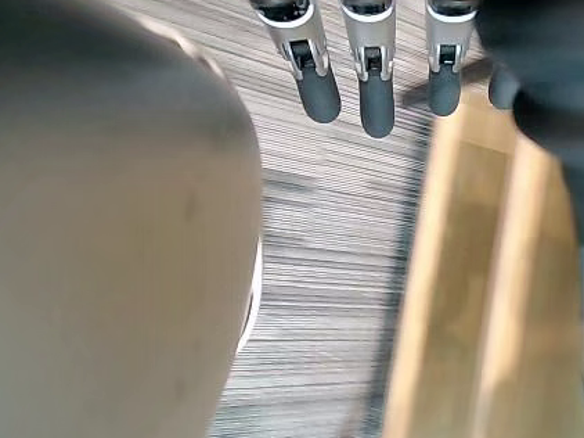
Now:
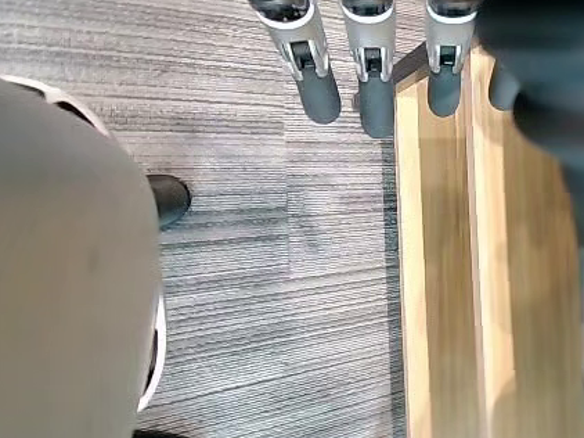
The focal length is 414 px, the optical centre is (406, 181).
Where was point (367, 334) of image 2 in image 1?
[362, 317]
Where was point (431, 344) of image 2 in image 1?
[424, 335]
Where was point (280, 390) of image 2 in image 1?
[267, 352]
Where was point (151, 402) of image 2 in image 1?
hidden
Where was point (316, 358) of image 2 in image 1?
[307, 329]
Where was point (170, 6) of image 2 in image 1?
out of view
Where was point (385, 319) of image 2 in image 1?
[382, 307]
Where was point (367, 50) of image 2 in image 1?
on the gripper
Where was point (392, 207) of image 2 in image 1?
[408, 202]
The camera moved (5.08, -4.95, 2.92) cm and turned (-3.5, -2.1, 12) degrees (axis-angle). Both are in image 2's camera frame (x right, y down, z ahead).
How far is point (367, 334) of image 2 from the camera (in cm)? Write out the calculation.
Same point in image 1: (362, 317)
Lens distortion: small
Corrected for the turn = (362, 317) rotated by (3.5, 2.1, -12) degrees = (404, 294)
Shift in y = 294 − 334 = -40 px
Pixels from centre = 294 − 181 = 113 px
Depth = (focal length × move down − pixels from centre × move ahead) ÷ shift = (414 × (-4.95) − 113 × 2.92) ÷ (-40) = (-2049.3 − 329.96) ÷ (-40) = -2379.26 ÷ (-40) = 59.5 cm
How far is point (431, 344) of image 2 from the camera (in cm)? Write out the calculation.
Same point in image 1: (424, 335)
Lens distortion: small
Corrected for the turn = (424, 335) rotated by (3.5, 2.1, -12) degrees = (467, 299)
Shift in y = 299 − 344 = -45 px
Pixels from centre = 299 − 181 = 118 px
Depth = (focal length × move down − pixels from centre × move ahead) ÷ shift = (414 × (-4.95) − 118 × 2.92) ÷ (-45) = (-2049.3 − 344.56) ÷ (-45) = -2393.86 ÷ (-45) = 53.2 cm
